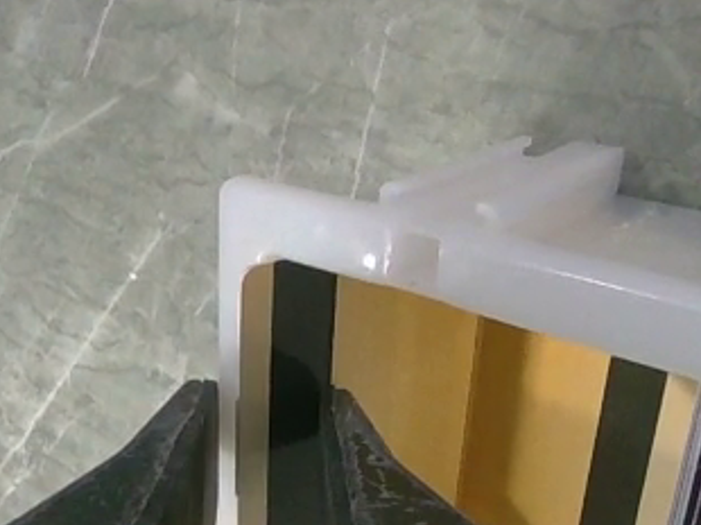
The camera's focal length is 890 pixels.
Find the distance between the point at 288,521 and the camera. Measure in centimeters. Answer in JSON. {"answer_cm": 15.5}
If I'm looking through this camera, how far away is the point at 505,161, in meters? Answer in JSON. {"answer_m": 0.178}
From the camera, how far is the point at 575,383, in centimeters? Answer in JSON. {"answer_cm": 17.8}
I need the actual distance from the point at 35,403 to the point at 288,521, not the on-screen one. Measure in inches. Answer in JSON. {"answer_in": 7.7}
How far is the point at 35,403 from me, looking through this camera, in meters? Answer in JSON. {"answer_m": 0.318}
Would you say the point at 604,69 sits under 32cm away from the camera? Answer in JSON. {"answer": true}
